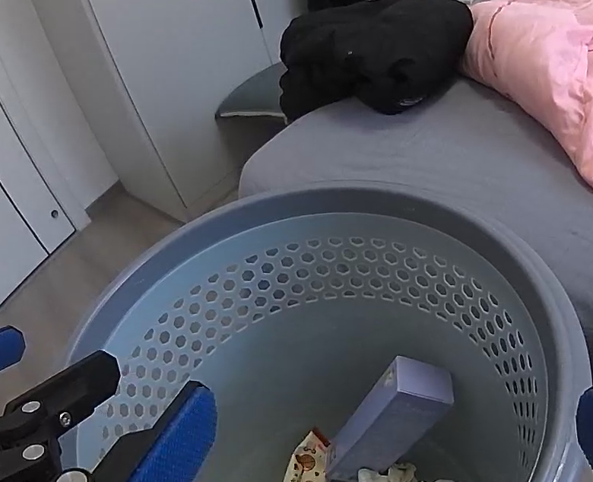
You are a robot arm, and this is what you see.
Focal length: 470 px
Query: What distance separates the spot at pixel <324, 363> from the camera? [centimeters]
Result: 36.3 centimeters
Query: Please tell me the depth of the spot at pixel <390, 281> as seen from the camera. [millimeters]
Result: 302 millimeters
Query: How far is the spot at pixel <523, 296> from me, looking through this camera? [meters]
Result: 0.193 meters
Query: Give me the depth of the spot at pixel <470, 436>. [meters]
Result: 0.303 meters
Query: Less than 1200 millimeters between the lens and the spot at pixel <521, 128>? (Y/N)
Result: Y
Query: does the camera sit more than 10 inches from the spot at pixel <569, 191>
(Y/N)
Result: Y
